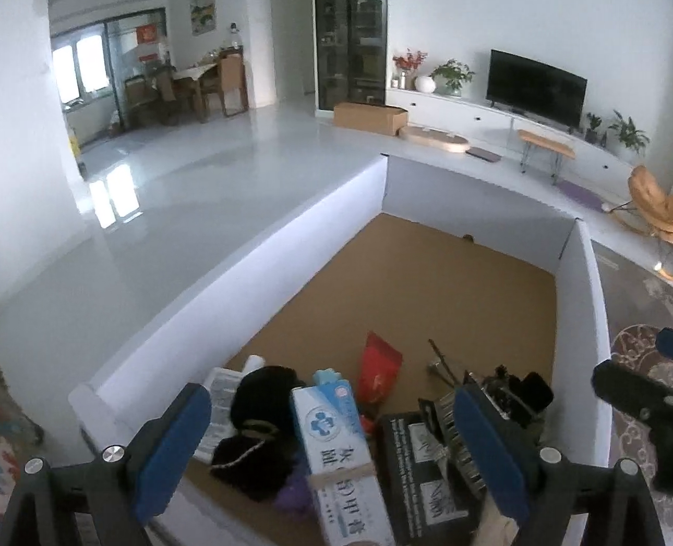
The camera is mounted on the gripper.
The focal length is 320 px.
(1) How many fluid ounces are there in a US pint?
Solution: There are 16 US fluid ounces in a US pint.
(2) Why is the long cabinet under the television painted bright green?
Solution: It isn't green; it's white.
(3) Need depth of point (289, 42) from the camera. A rough figure will do.
Solution: Around 3.2 m.
(4) Is the big white-walled box near (254, 271) further back in the scene than the black carton near (421, 469)? Yes or no?
Solution: Yes.
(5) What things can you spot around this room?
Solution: A TV, plants, a long cabinet, dining chairs, a cardboard box and an open bin of mixed items.
(6) What's the camera depth reading for the red packet near (379, 370)? A rough figure will do.
Solution: Around 0.3 m.
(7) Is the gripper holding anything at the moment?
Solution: It doesn't appear to be.
